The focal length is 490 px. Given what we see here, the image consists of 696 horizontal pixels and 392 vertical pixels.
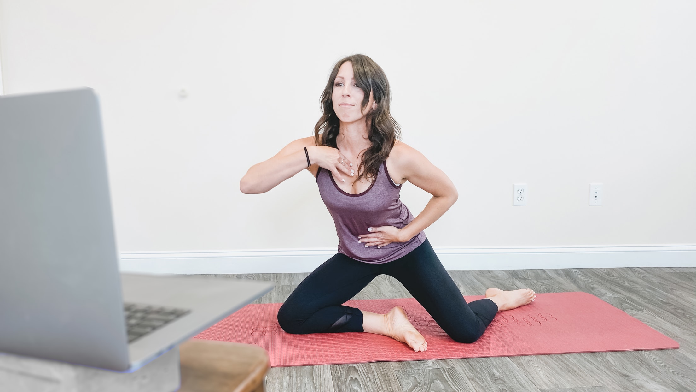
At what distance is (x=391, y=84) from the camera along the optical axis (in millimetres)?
2580

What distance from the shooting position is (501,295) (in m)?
2.07

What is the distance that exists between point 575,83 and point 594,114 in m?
0.20

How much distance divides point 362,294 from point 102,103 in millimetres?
1651

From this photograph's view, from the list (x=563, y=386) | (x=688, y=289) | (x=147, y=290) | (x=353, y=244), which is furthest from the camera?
(x=688, y=289)

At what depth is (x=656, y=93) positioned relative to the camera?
2.63 meters

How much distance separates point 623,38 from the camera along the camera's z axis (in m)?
2.59

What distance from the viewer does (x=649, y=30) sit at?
2586mm

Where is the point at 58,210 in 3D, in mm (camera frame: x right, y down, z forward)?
(-212, 11, 362)

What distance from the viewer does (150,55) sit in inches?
98.7

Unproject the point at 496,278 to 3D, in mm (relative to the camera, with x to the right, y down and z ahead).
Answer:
(766, 424, 2551)

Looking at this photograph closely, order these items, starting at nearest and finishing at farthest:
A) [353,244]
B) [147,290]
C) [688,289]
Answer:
[147,290], [353,244], [688,289]

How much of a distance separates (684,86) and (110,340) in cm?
307

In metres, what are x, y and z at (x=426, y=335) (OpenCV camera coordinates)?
(0.28, 0.50, 1.78)

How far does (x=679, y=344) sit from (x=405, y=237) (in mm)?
1000

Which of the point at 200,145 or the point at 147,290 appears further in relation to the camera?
the point at 200,145

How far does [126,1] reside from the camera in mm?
2480

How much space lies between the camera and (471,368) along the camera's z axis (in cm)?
152

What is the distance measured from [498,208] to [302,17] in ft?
4.73

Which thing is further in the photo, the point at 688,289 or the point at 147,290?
the point at 688,289

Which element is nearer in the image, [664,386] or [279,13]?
[664,386]

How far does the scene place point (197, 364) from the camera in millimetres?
531

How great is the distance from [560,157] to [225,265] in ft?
6.23
